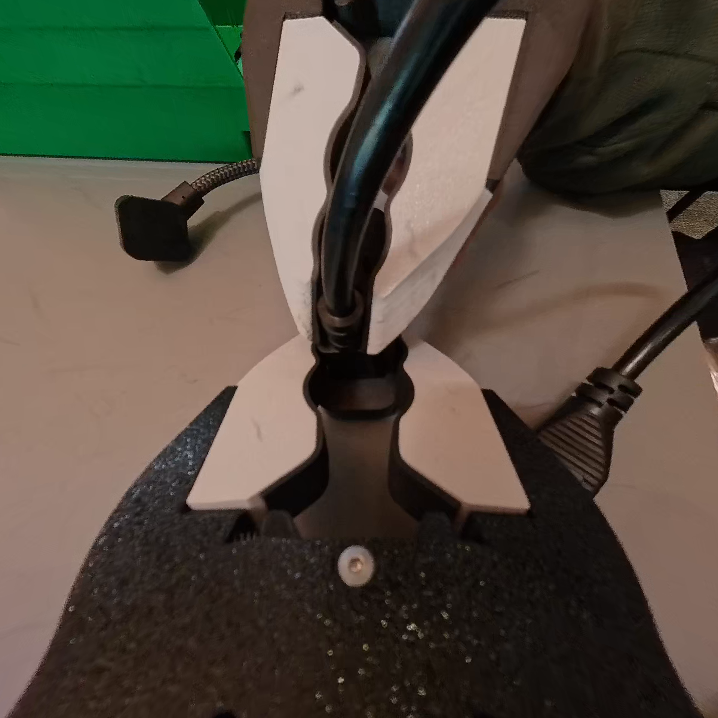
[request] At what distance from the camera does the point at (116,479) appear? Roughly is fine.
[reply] Around 15 centimetres
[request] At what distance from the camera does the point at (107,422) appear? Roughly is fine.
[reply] Around 16 centimetres
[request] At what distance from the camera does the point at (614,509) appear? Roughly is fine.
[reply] Around 13 centimetres
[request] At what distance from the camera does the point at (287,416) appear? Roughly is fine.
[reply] Around 8 centimetres
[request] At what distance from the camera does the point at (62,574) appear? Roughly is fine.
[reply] Around 13 centimetres
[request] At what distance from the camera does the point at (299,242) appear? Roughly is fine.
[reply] Around 9 centimetres
